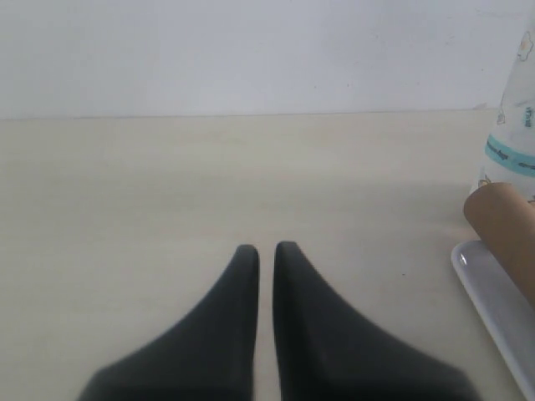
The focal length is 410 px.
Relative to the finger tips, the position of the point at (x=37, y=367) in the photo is lower.
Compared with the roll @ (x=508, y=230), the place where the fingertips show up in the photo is lower.
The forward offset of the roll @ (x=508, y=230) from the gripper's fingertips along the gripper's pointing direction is 19.6 cm.
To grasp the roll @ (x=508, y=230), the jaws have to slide right.
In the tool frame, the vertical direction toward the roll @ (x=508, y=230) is down.
